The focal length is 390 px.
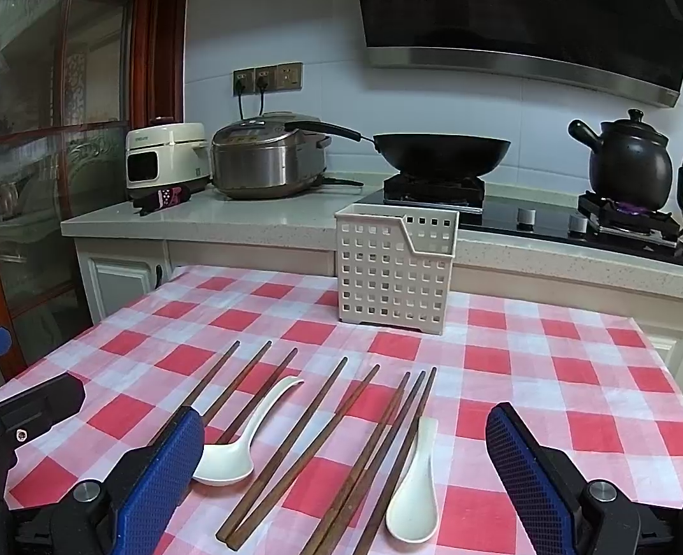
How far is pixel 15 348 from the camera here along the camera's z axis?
0.86 meters

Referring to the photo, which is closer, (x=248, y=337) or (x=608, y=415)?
(x=608, y=415)

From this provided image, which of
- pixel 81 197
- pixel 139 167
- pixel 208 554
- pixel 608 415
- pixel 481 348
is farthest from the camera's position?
pixel 81 197

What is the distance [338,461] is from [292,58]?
1.23m

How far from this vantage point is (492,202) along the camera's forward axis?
0.91 meters

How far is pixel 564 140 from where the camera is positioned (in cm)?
97.2

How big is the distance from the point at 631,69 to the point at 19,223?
178.0cm

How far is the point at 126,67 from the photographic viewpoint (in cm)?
113.5

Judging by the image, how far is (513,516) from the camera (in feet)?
0.74

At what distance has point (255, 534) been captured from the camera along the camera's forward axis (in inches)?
8.69

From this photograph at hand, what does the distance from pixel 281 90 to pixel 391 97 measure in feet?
1.19

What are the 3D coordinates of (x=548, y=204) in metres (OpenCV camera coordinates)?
(0.563, -0.208, 0.960)

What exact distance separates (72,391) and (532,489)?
0.562ft

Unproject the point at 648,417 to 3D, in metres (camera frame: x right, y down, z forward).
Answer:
(0.327, 0.141, 0.303)

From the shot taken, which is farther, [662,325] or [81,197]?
[81,197]

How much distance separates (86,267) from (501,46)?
125.7cm

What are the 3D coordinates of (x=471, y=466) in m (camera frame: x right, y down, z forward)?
(0.106, 0.151, 0.278)

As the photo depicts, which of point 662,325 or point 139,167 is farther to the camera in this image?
point 139,167

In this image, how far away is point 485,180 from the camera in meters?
1.09

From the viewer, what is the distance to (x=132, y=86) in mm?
1153

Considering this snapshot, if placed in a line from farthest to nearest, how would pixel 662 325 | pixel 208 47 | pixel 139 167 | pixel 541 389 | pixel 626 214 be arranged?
pixel 208 47 → pixel 139 167 → pixel 626 214 → pixel 662 325 → pixel 541 389

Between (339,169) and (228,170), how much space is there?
0.43 meters

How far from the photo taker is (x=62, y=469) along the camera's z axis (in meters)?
0.25
